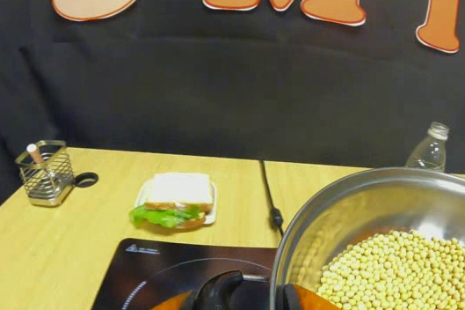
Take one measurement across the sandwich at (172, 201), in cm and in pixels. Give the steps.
Actual span ≈ 10.9 cm
Edges: (145, 201), (213, 201)
Apparent span = 213 − 145 = 68 px
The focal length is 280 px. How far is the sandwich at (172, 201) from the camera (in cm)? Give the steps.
Depth = focal length × actual span ÷ apparent span = 280 × 10.9 ÷ 68 = 44.9 cm
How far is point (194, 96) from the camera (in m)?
0.619
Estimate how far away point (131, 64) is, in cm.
58.0
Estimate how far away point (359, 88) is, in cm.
55.2
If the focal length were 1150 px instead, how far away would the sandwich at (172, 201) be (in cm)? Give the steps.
Depth = focal length × actual span ÷ apparent span = 1150 × 10.9 ÷ 68 = 184.3 cm
